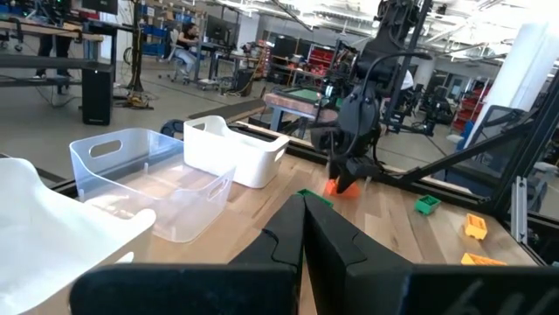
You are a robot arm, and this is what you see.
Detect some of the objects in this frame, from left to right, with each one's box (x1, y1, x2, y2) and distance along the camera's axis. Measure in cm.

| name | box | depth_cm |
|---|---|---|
| white plastic bin | [0, 158, 155, 315] | 31.0 |
| white plastic bin | [70, 129, 235, 242] | 46.0 |
| black computer tower | [82, 67, 114, 125] | 286.1 |
| office chair | [166, 30, 190, 84] | 479.7 |
| white plastic bin | [183, 116, 289, 188] | 51.1 |
| computer monitor | [206, 16, 230, 42] | 466.9 |
| black computer tower | [233, 69, 255, 97] | 505.7 |
| red-orange plastic block | [325, 179, 360, 198] | 60.0 |
| orange toy block | [461, 253, 507, 266] | 43.3 |
| red-orange plastic block | [464, 214, 487, 241] | 54.7 |

